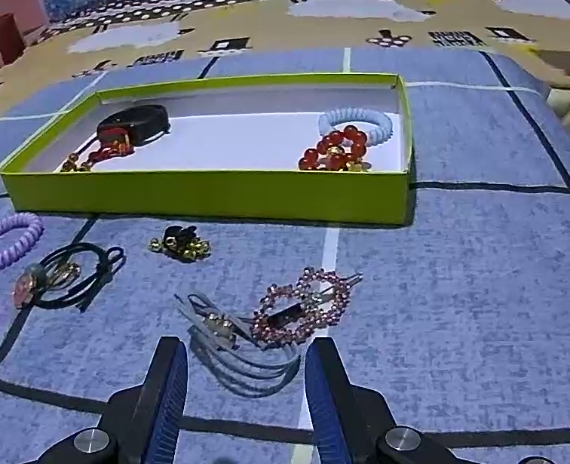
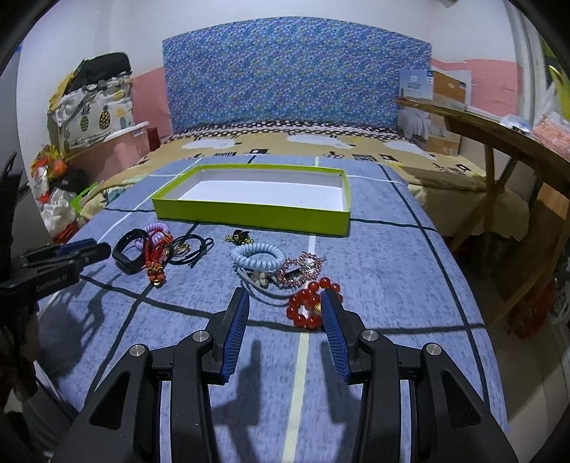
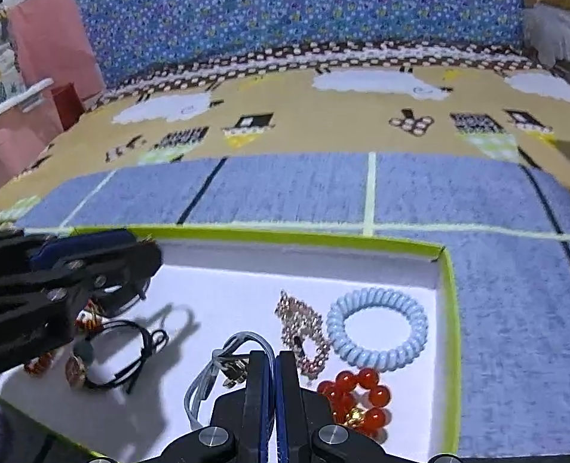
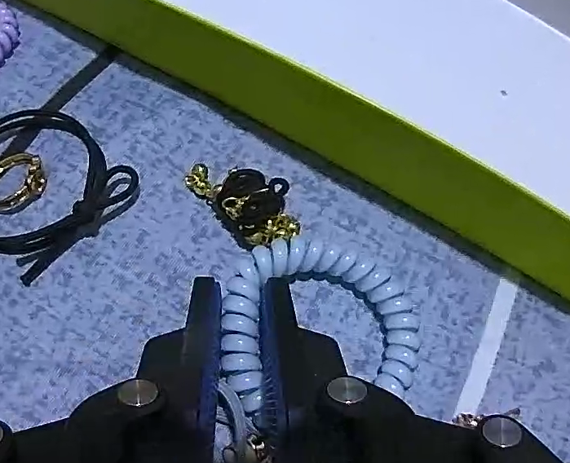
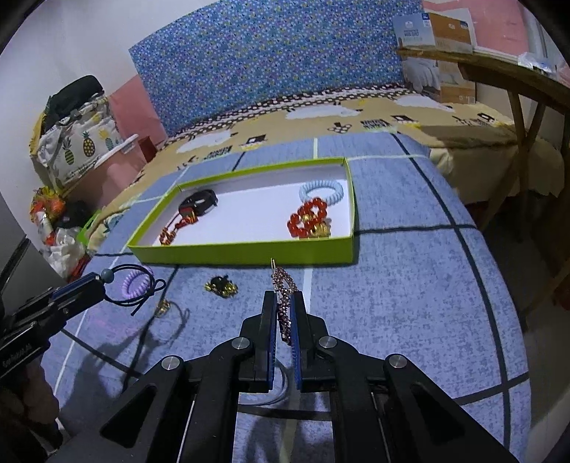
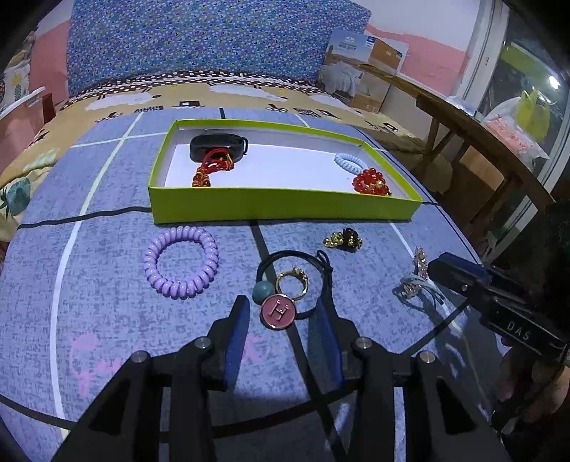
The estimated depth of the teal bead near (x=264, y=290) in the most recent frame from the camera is 0.13 m.
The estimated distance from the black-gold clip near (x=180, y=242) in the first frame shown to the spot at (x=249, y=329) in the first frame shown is 0.07 m.
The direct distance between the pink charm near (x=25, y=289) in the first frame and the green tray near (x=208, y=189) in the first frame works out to 0.12 m.
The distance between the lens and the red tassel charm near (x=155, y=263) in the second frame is 0.20 m.
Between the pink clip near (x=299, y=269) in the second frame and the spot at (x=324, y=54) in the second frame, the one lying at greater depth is the spot at (x=324, y=54) in the second frame.
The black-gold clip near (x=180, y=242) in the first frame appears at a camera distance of 0.25 m.
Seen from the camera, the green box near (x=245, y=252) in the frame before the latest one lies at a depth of 0.21 m.
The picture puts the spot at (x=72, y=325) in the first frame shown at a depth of 0.21 m.
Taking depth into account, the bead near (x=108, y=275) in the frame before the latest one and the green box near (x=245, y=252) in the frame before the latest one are 0.13 m apart.
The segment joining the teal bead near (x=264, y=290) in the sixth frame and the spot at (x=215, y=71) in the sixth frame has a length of 1.43 m.
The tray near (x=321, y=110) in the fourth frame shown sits 0.14 m from the camera.
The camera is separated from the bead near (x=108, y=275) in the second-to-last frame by 0.14 m.
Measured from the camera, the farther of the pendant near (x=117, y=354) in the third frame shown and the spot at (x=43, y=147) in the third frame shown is the spot at (x=43, y=147) in the third frame shown.
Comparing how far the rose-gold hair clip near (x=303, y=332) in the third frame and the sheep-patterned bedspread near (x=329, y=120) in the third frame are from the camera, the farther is the sheep-patterned bedspread.
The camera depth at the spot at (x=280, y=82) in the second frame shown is 1.20 m.
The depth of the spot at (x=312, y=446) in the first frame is 0.16 m.
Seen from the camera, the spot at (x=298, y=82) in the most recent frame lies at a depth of 1.21 m.
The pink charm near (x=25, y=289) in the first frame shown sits 0.22 m from the camera.
